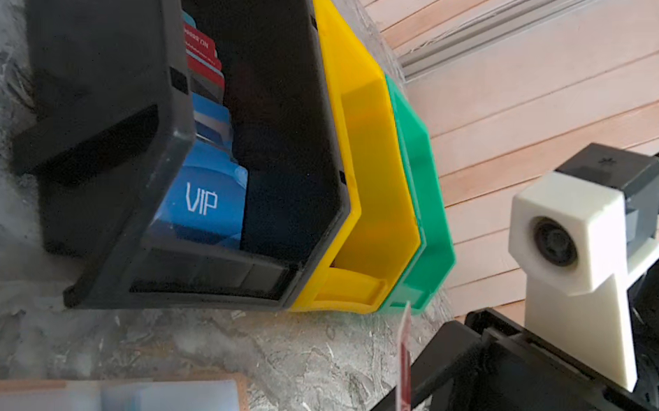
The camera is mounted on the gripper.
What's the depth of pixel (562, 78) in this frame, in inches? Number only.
31.2

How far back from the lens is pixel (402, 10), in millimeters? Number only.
805

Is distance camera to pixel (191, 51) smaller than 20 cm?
no

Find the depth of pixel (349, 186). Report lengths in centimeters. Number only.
26.3

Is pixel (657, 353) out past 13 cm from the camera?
yes

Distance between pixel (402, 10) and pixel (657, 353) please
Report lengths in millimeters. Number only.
704

